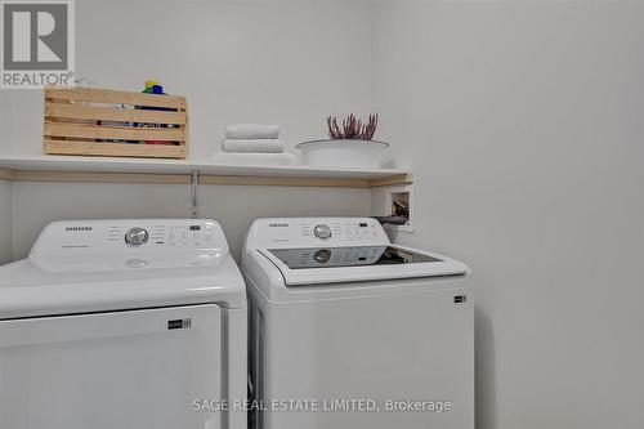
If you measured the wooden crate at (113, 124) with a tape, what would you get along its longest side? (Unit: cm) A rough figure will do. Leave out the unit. 44
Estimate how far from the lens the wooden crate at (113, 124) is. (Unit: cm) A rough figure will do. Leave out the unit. 132
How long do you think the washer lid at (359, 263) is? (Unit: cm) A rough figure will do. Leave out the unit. 62
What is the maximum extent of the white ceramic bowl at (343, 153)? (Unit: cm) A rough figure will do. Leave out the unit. 32
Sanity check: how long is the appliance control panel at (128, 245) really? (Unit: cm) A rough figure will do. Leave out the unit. 60
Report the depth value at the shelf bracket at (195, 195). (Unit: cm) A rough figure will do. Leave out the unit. 164
